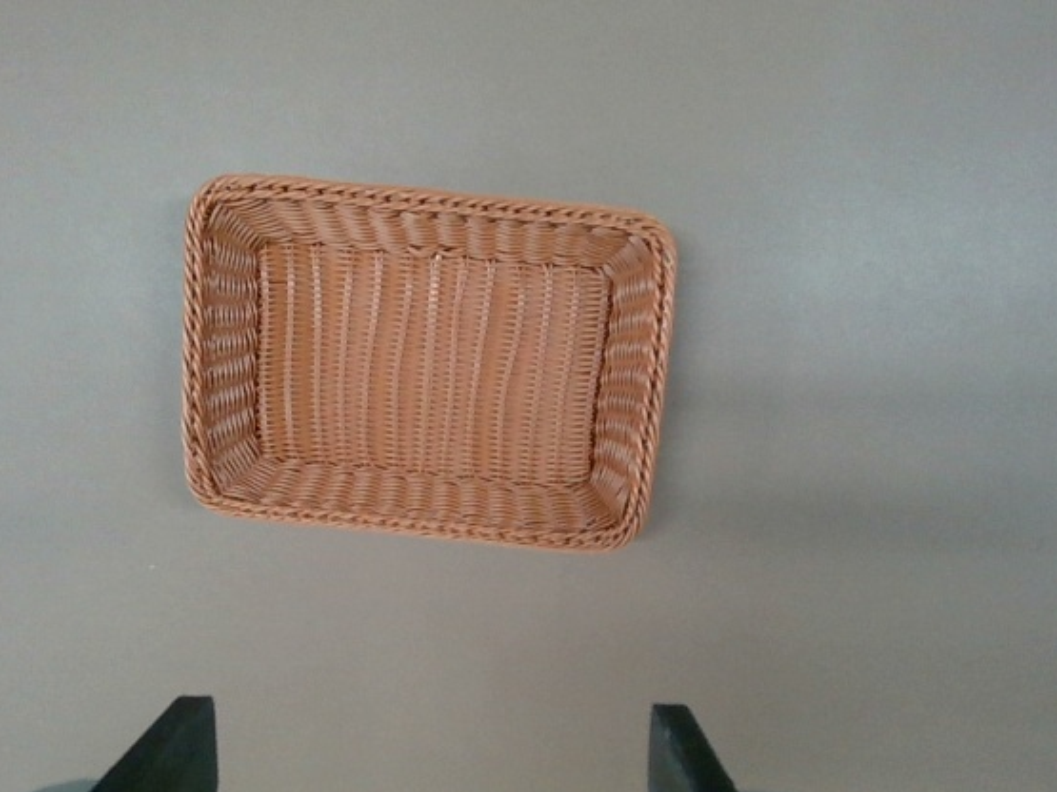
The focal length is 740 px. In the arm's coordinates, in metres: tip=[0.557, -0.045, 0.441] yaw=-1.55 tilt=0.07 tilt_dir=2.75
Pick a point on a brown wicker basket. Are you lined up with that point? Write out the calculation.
Brown wicker basket: at (429, 362)
Where the gripper would land: (483, 458)
Offset right in the picture ≈ -0.041 m
Offset up in the picture ≈ 0.079 m
Picture right, in the arm's axes = (cos(yaw), sin(yaw)) = (cos(-1.55), sin(-1.55)) = (0.021, -1.000)
Picture up, in the arm's axes = (-sin(yaw), cos(yaw)) = (1.000, 0.021)
Move = offset right × picture right + offset up × picture up = -0.041 × (0.021, -1.000) + 0.079 × (1.000, 0.021) = (0.078, 0.043) m
New position = tip + move = (0.557, -0.045) + (0.078, 0.043) = (0.635, -0.002) m
Length of the move = √(0.078² + 0.043²) = 0.089 m
Lined up (within 0.02 m)? 0.089 ≥ 0.02, so no
